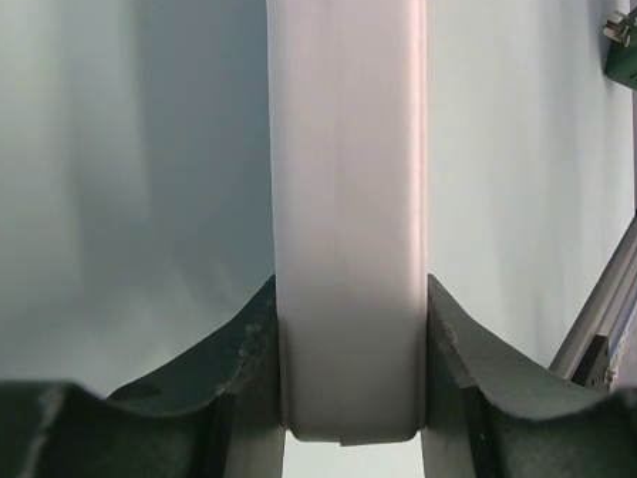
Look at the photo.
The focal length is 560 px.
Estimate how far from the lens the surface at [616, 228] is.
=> 49.8 cm
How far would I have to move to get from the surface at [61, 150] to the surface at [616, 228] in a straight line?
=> 50.2 cm
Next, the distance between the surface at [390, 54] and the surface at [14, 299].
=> 9.1 cm
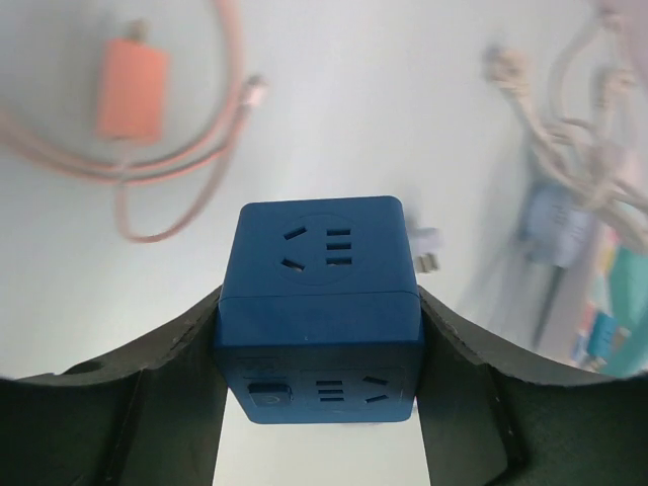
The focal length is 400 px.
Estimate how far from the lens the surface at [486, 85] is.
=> 38.0 cm
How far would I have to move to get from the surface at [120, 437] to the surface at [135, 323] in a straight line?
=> 18.9 cm
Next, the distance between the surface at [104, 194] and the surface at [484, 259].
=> 35.5 cm
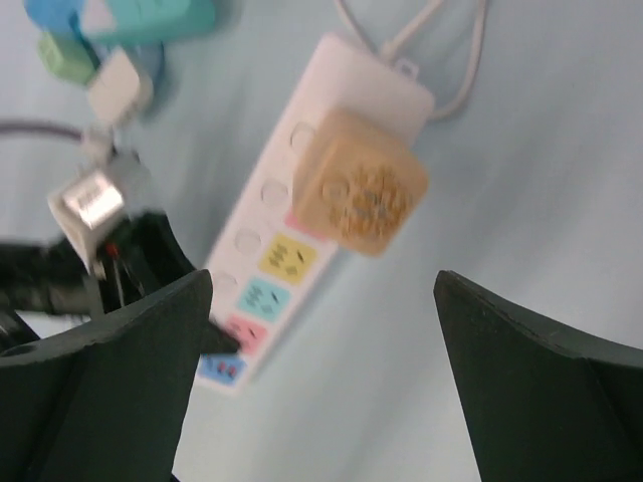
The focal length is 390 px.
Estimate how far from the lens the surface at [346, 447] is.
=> 32.5 cm
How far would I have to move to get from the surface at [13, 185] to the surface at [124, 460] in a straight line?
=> 56.9 cm
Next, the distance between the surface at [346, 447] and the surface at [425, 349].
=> 11.0 cm
